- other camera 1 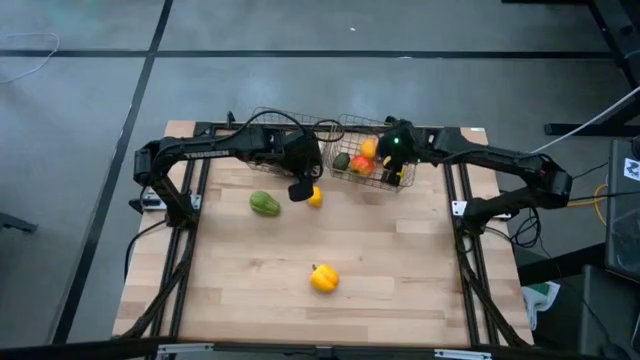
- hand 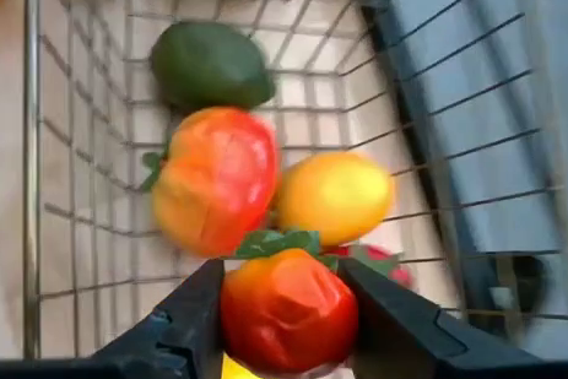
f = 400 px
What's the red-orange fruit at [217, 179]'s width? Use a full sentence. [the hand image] For the red-orange fruit at [217, 179], the width is 5.7cm.
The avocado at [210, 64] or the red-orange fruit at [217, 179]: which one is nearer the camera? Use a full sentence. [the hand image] Measured from the camera, the closer of the avocado at [210, 64] and the red-orange fruit at [217, 179] is the red-orange fruit.
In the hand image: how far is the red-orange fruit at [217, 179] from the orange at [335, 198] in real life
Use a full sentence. Between the orange at [335, 198] and the red-orange fruit at [217, 179], the distance is 7.7cm.
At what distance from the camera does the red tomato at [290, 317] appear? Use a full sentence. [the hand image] The range from the camera to the red tomato at [290, 317] is 8.2cm.
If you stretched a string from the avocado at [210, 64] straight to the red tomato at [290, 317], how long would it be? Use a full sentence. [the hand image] distance from the avocado at [210, 64] to the red tomato at [290, 317] is roughly 17.9cm
